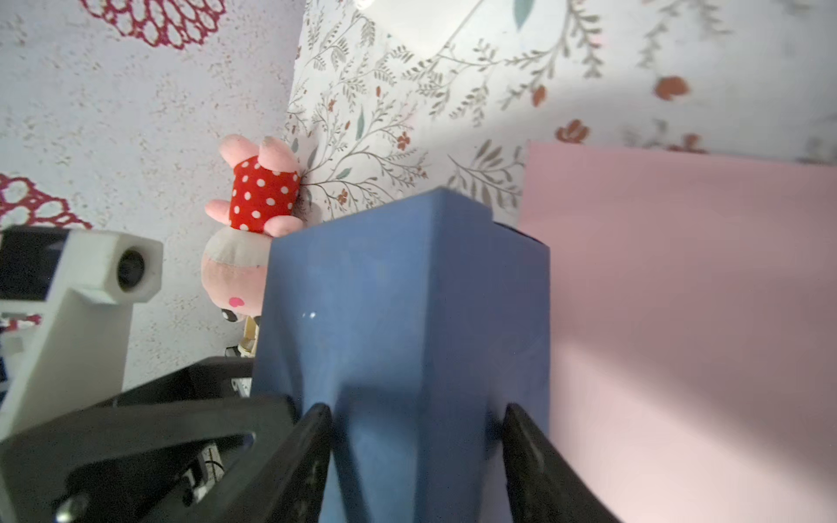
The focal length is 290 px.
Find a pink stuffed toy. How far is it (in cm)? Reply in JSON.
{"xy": [257, 219], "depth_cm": 31.8}
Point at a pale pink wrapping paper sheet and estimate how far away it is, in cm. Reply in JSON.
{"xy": [693, 244], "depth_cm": 11.4}
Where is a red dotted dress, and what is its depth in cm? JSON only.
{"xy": [266, 191], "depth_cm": 31.7}
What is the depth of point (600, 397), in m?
0.131
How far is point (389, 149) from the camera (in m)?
0.248
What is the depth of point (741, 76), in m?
0.109
